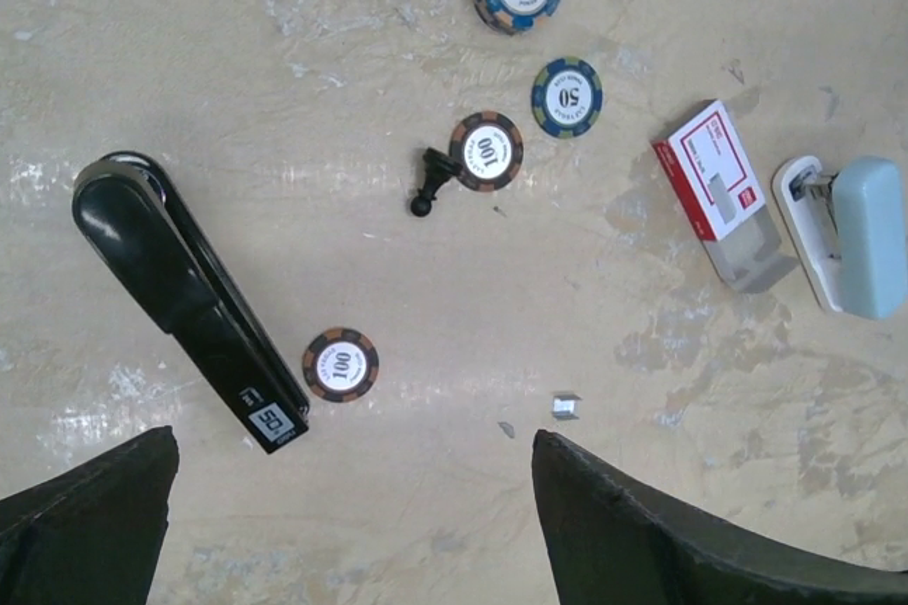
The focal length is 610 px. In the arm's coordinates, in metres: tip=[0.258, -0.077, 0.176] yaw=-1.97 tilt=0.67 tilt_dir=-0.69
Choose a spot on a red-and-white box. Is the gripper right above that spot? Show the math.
Red-and-white box: pixel (702, 153)
Spot straight below the gripper: (294, 325)
Error right in the picture ≈ 0.219 m
Error up in the picture ≈ 0.090 m
Picture right, in the arm's axes = (cos(yaw), sin(yaw)) = (cos(-1.97), sin(-1.97)) = (-0.389, -0.921)
Picture up, in the arm's axes = (-sin(yaw), cos(yaw)) = (0.921, -0.389)
Move = error right * picture right + error up * picture up = 0.219 * (-0.389, -0.921) + 0.090 * (0.921, -0.389) = (-0.002, -0.237) m
Goal = tip + move = (0.258, -0.077) + (-0.002, -0.237) = (0.256, -0.314) m
Length of the move = sqrt((-0.002)^2 + (-0.237)^2) = 0.237 m
Lined up (within 0.02 m)? 0.237 >= 0.02, so no
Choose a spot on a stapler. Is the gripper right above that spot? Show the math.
Stapler: pixel (842, 207)
Spot straight below the gripper: (294, 325)
Error right in the picture ≈ 0.289 m
Error up in the picture ≈ 0.063 m
Picture right, in the arm's axes = (cos(yaw), sin(yaw)) = (cos(-1.97), sin(-1.97)) = (-0.389, -0.921)
Picture up, in the arm's axes = (-sin(yaw), cos(yaw)) = (0.921, -0.389)
Move = error right * picture right + error up * picture up = 0.289 * (-0.389, -0.921) + 0.063 * (0.921, -0.389) = (-0.054, -0.291) m
Goal = tip + move = (0.258, -0.077) + (-0.054, -0.291) = (0.204, -0.368) m
Length of the move = sqrt((-0.054)^2 + (-0.291)^2) = 0.296 m
Lined up (within 0.02 m)? 0.296 >= 0.02, so no
